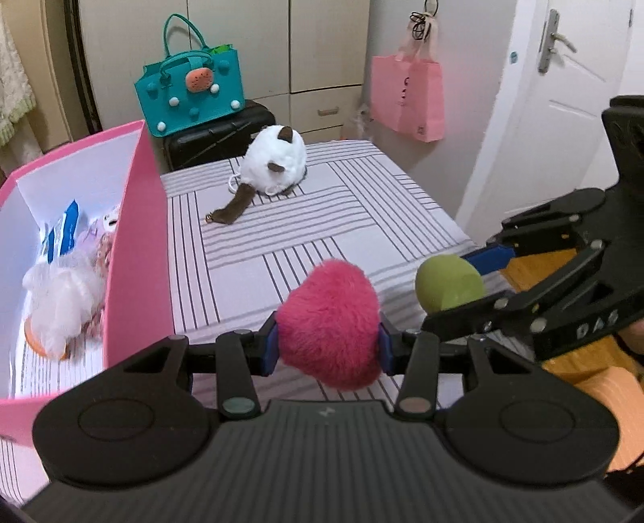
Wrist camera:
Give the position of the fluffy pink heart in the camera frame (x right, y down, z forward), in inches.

(0.1, 1.3, 5.1)

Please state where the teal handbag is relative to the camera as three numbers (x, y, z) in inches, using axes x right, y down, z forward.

(-14.8, -17.0, 27.4)

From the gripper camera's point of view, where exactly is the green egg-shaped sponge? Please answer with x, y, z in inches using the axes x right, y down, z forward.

(2.8, 0.8, 6.2)

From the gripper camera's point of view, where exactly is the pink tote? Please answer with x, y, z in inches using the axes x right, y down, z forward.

(10.8, -19.8, 34.8)

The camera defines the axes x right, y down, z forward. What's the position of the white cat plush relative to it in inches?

(-2.0, -3.7, 12.3)

